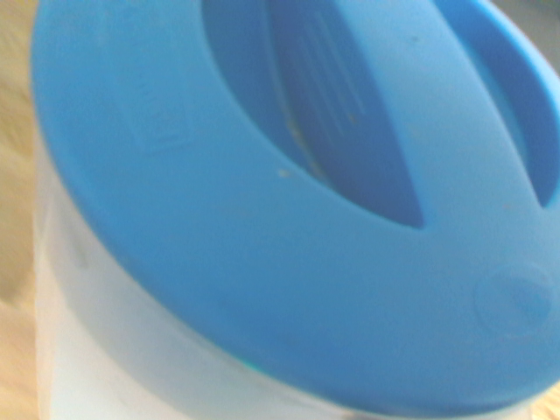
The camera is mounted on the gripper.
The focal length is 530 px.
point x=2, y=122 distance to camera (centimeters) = 41.0
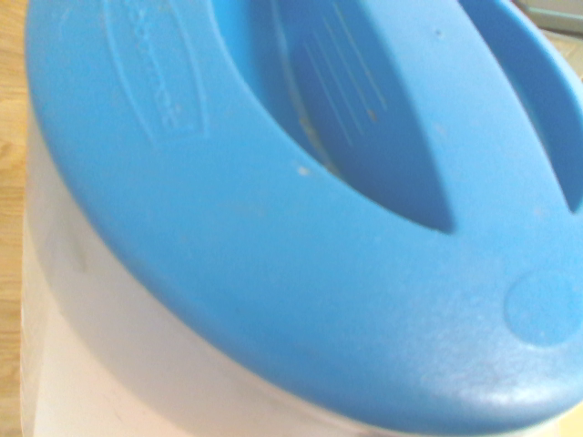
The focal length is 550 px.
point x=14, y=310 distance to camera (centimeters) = 27.9
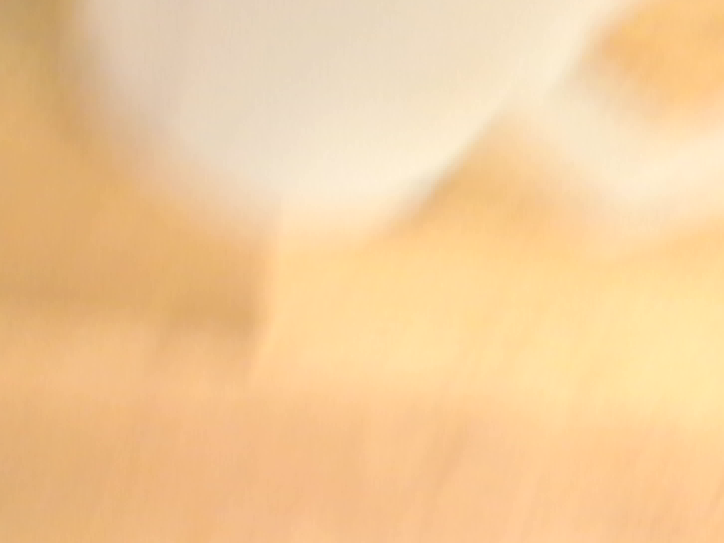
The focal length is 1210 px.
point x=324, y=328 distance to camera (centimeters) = 33.1
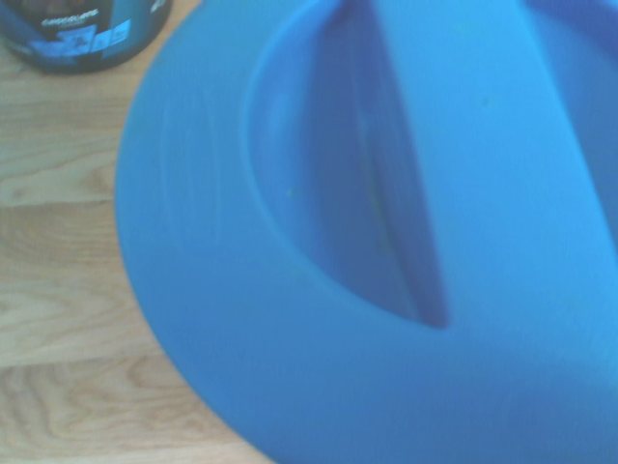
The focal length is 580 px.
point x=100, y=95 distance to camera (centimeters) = 40.9
